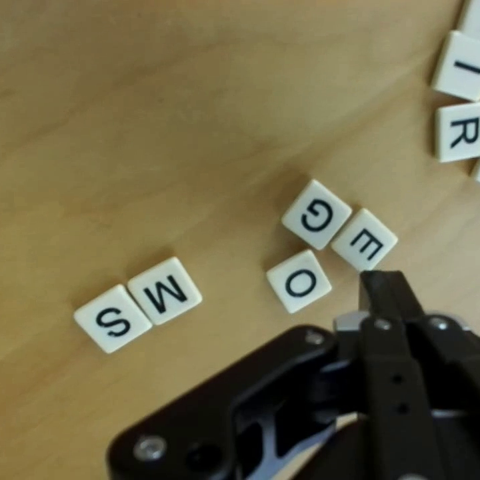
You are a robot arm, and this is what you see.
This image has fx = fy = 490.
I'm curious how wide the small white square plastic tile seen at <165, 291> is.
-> 1.9 cm.
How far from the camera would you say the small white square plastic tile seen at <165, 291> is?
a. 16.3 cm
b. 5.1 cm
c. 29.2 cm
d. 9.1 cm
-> a. 16.3 cm
